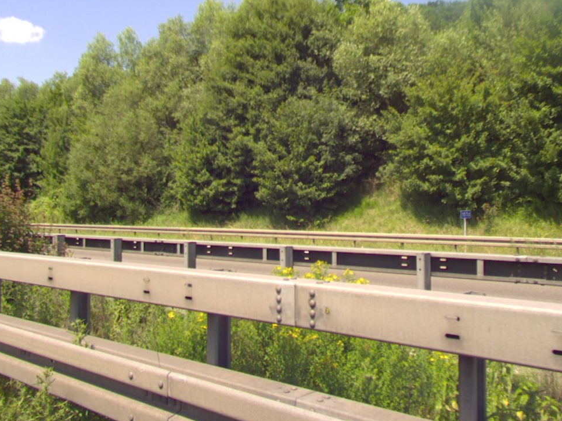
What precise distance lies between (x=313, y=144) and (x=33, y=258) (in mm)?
22605

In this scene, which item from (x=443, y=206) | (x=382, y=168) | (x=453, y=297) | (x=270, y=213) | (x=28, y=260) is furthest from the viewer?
(x=270, y=213)

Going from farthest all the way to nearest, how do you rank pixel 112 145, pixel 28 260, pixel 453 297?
pixel 112 145, pixel 453 297, pixel 28 260

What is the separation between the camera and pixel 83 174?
39824 mm

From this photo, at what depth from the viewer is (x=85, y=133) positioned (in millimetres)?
42091

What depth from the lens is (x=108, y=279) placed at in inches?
289

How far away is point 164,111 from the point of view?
3801 cm

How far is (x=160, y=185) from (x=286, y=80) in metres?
11.3

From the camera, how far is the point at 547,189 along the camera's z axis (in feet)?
72.0

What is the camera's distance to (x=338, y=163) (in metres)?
28.7

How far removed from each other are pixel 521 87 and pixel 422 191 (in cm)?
553

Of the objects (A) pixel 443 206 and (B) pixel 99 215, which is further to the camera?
(B) pixel 99 215

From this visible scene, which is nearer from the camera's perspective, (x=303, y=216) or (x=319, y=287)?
(x=319, y=287)

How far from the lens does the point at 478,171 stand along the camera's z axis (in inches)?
971

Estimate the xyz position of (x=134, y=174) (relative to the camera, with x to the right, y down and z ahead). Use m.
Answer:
(-9.58, -2.29, 37.56)

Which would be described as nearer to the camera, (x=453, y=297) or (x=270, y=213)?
(x=453, y=297)

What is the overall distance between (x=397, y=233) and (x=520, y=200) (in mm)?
5156

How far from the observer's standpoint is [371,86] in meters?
29.9

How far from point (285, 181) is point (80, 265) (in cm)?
2162

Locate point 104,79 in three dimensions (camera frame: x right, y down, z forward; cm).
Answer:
(-1500, -1079, 4841)

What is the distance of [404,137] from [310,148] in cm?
535

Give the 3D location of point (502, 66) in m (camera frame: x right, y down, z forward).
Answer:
(9.43, -5.99, 24.86)

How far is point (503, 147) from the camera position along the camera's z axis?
80.7 feet
